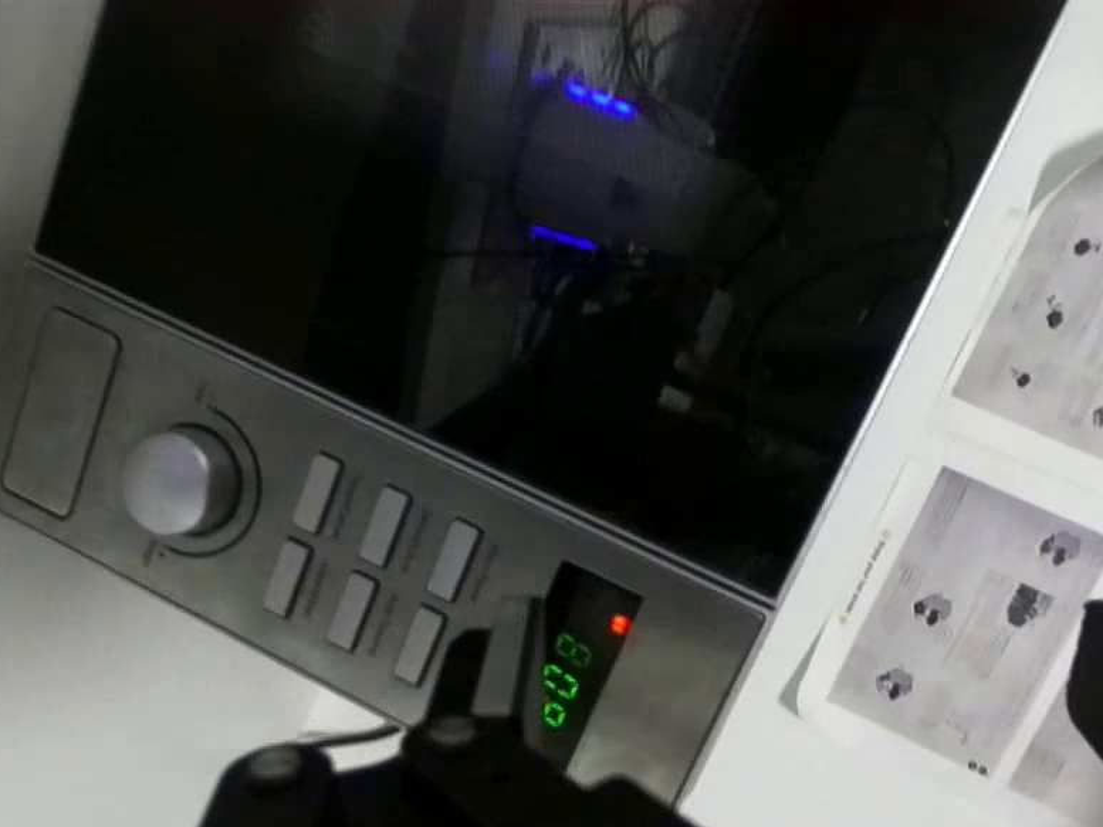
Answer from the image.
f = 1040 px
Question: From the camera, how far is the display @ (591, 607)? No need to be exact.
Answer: 11 in

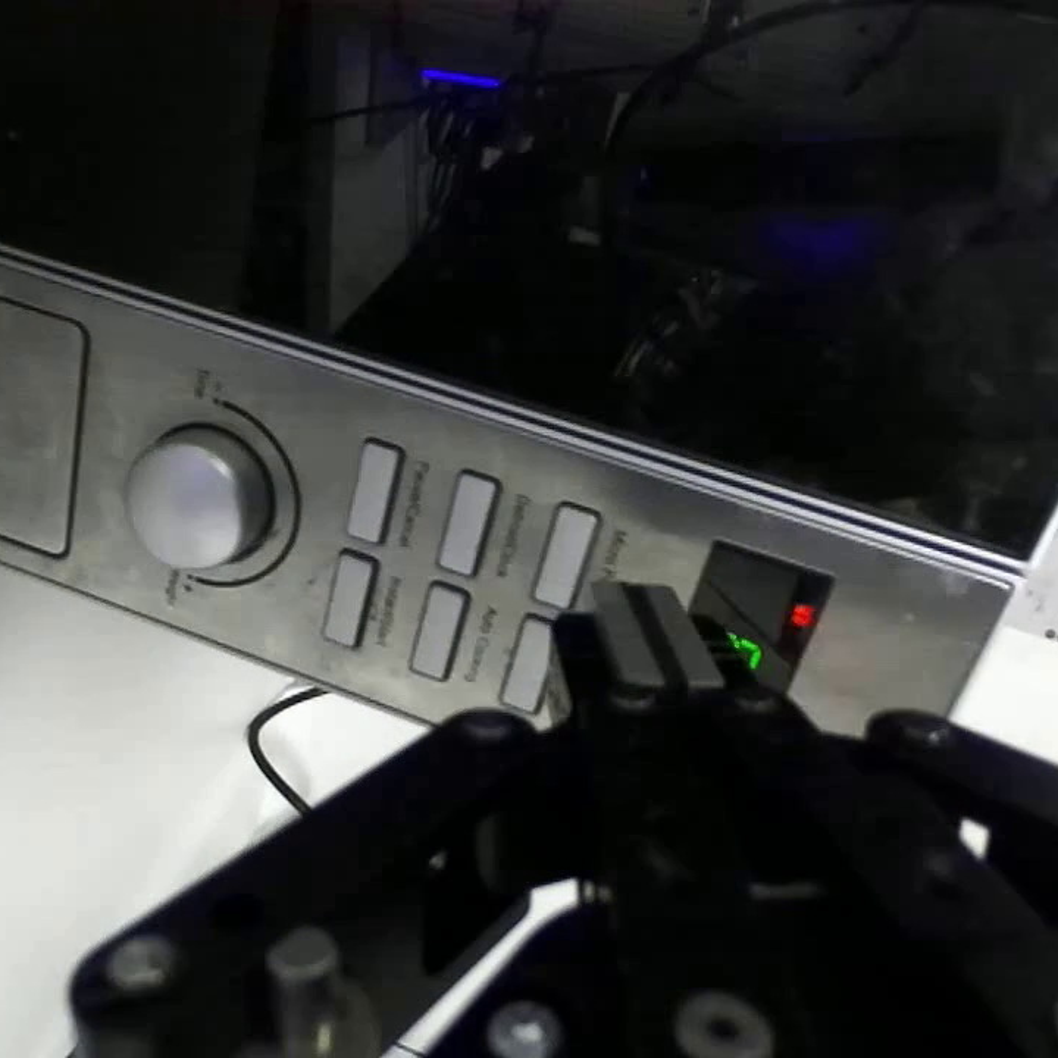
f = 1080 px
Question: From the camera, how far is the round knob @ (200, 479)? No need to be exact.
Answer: 9 in

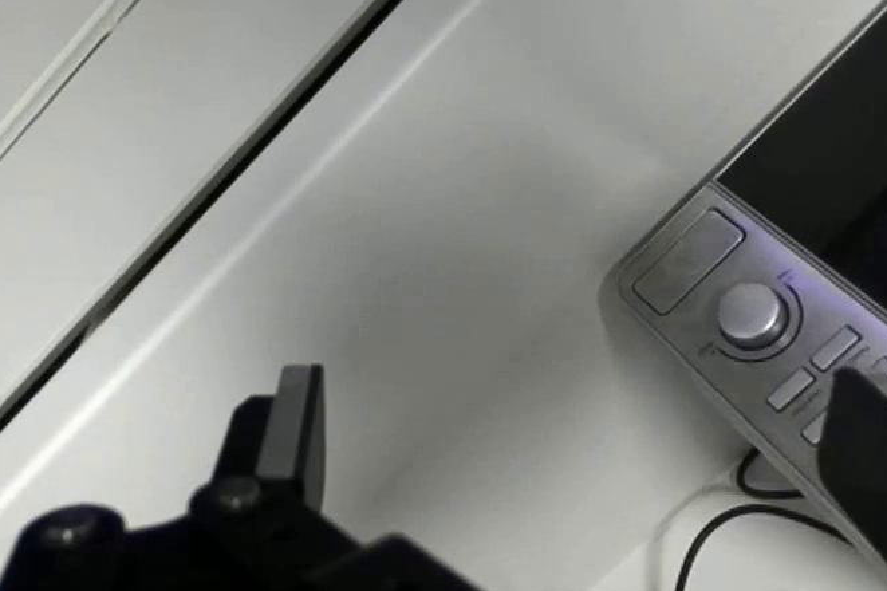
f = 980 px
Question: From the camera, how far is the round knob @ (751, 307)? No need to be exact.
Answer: 18 in

